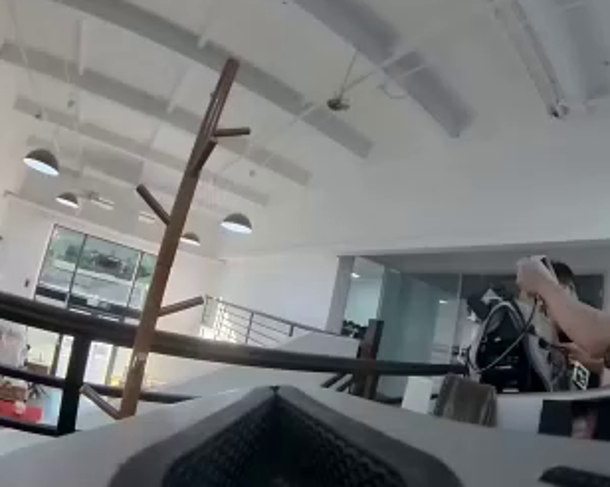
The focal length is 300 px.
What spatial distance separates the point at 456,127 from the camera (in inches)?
125.24

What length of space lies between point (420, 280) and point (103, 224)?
6.680m

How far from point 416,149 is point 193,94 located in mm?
3119

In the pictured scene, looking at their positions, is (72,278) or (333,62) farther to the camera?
(72,278)

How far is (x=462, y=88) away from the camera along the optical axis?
8.637 feet

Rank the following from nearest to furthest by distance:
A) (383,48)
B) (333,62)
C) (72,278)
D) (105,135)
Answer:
(383,48)
(333,62)
(105,135)
(72,278)

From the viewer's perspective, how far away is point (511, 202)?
2.875 m

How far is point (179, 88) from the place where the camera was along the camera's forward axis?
355.2 cm

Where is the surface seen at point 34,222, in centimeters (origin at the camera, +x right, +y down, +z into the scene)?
(-565.7, -43.1, 488.0)

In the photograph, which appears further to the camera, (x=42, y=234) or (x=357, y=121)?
(x=42, y=234)

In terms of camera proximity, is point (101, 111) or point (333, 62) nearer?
point (333, 62)

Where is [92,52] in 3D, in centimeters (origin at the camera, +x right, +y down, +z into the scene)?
(-266.4, -245.1, 286.4)

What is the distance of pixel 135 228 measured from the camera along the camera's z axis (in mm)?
6223

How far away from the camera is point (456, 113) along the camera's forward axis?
299.1 centimetres

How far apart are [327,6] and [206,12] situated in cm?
127.3

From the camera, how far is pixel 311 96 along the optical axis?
11.384 feet

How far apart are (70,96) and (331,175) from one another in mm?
4312

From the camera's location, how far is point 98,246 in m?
5.831

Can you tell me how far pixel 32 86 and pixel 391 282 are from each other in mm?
6740

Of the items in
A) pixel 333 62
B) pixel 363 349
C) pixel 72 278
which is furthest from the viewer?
pixel 72 278

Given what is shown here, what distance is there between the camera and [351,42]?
2.309m

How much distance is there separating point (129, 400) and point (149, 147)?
5444 millimetres

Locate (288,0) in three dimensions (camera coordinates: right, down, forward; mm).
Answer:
(-106, -1963, 2017)
